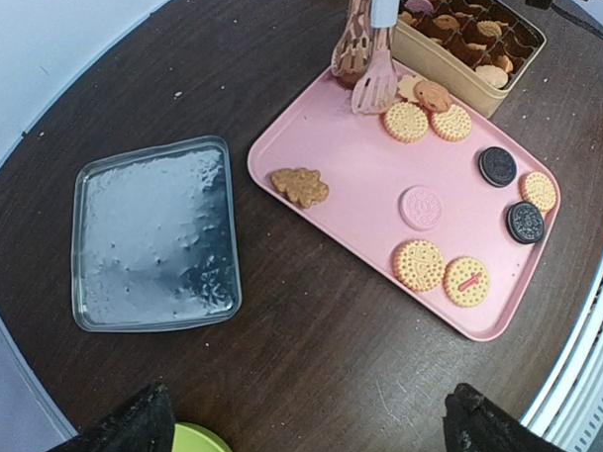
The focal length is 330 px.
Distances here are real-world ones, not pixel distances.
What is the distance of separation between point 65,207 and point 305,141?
28.7 cm

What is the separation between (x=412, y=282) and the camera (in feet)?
0.93

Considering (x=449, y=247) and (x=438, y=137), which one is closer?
(x=449, y=247)

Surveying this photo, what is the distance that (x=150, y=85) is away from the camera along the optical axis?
0.37 meters

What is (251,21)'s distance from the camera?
1.284 feet

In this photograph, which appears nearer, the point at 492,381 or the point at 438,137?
the point at 492,381

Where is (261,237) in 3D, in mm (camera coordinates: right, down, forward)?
(-37, 11, 310)

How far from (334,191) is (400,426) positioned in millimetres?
233

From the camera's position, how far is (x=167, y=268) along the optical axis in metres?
0.30

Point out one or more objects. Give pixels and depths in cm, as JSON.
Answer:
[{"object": "silver tin lid", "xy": [153, 234], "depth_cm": 30.9}]

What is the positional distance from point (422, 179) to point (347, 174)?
77 mm

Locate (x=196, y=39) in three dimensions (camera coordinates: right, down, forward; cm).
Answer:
(-14.1, -25.1, 38.5)

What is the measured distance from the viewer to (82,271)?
0.30 m

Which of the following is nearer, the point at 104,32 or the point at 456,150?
the point at 456,150

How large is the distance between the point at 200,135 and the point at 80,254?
18.5 centimetres

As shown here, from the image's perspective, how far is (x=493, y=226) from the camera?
0.31 meters

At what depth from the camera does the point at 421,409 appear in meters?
0.26

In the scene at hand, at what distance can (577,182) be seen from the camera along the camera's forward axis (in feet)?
1.06
